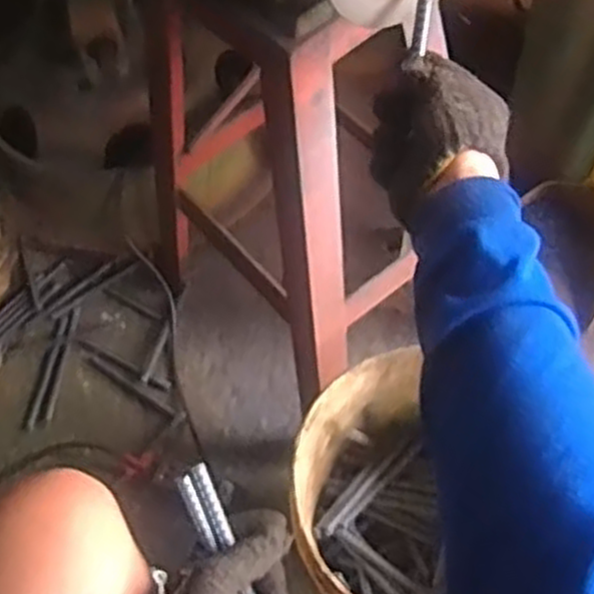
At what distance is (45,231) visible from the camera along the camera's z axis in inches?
53.38

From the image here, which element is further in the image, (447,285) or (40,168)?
(40,168)

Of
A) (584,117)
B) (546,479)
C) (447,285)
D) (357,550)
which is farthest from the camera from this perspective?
(584,117)

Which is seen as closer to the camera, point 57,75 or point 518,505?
point 518,505

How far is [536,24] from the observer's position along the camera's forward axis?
1.140 meters

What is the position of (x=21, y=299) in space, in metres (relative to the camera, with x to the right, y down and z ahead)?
(-0.448, 0.000, 1.310)

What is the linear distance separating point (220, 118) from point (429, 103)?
62.9 centimetres

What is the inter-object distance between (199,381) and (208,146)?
37.8cm

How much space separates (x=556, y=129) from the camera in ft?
3.894

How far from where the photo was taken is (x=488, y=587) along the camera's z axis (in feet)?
1.204

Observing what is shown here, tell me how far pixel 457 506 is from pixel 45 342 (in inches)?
39.34

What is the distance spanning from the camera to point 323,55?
68.9 centimetres

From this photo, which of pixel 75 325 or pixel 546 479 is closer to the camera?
pixel 546 479

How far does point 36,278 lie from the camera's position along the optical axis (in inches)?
52.12

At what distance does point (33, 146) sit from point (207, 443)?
0.549m

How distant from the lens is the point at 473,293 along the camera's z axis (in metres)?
0.436

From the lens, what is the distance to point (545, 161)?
1.238 m

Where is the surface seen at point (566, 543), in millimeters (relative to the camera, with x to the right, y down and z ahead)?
(110, 99, 346)

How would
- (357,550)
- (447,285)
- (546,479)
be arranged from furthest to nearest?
(357,550) > (447,285) > (546,479)

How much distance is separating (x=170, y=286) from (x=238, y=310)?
11.6 centimetres

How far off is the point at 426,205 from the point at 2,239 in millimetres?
960

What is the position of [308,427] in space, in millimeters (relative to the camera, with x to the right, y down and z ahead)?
(12, 138, 899)

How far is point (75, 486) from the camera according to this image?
0.652m
